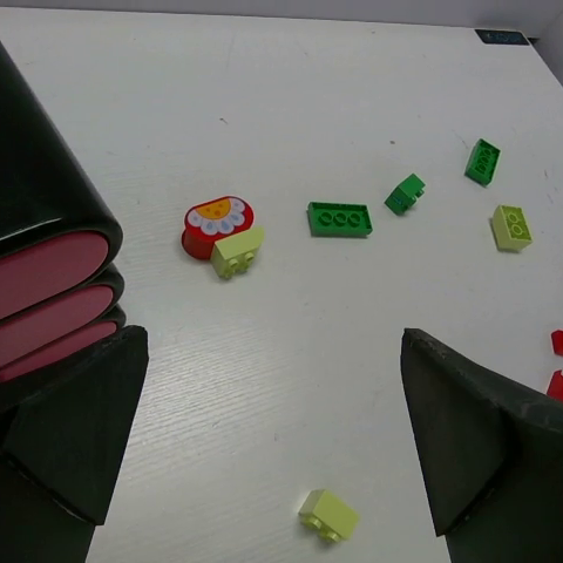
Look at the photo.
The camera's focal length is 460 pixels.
Determine how far the end effector tips are from the small green lego at x=324, y=513. In millimeters, please.
226 mm away.

